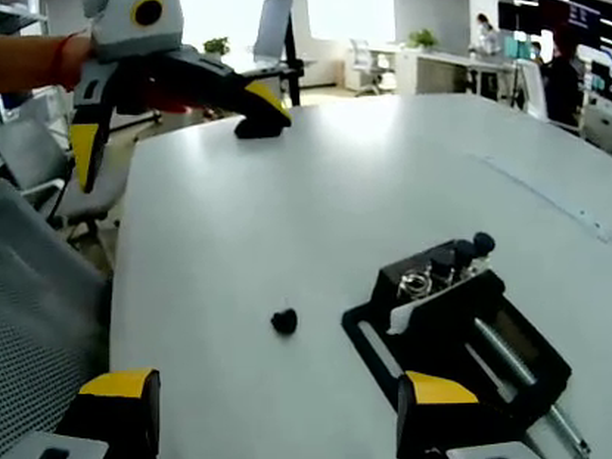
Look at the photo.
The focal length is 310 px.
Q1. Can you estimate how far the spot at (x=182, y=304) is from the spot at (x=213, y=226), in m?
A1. 0.116 metres

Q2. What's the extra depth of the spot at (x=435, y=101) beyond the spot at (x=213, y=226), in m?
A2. 0.509 metres

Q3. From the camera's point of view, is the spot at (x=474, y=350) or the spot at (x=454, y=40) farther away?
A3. the spot at (x=454, y=40)

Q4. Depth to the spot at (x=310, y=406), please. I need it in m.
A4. 0.175 metres

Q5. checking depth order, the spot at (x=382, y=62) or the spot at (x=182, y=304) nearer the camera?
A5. the spot at (x=182, y=304)

